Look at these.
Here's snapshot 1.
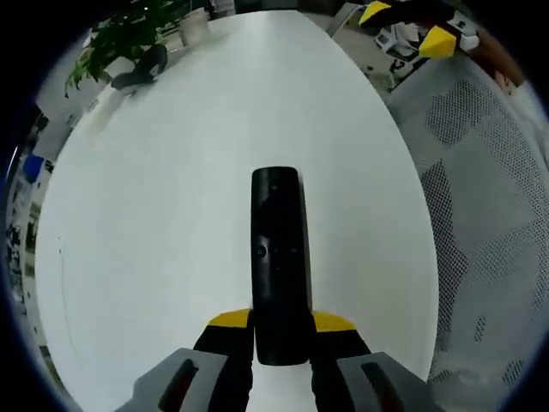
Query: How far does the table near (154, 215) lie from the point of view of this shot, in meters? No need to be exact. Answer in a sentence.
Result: The table near (154, 215) is at a depth of 0.16 m.
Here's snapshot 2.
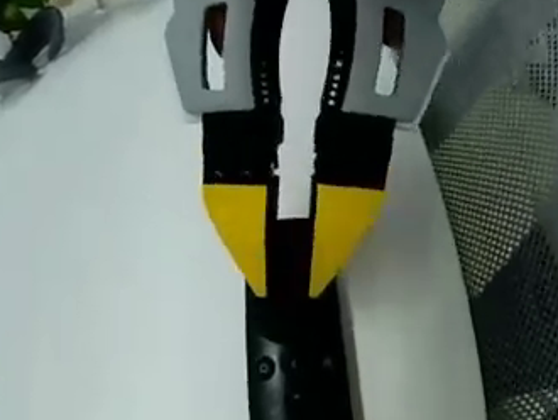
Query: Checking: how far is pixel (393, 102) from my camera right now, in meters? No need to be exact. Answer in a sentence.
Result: The range from the camera to pixel (393, 102) is 0.11 m.
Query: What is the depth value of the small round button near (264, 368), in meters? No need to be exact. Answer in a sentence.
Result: The z-distance from the camera to the small round button near (264, 368) is 0.12 m.
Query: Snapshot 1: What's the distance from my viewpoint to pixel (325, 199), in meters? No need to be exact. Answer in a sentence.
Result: The camera's distance to pixel (325, 199) comes out to 0.16 m.
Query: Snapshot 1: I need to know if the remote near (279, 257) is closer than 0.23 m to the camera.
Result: yes
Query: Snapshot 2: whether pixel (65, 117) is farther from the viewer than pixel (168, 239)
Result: yes
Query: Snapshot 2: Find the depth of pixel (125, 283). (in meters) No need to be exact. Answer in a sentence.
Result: The z-distance from the camera to pixel (125, 283) is 0.18 m.
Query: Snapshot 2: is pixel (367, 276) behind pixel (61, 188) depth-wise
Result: no
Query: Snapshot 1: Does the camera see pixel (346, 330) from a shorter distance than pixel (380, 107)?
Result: yes
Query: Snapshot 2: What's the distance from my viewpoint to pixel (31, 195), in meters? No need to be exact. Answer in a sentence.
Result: From the lens, pixel (31, 195) is about 0.24 m away.
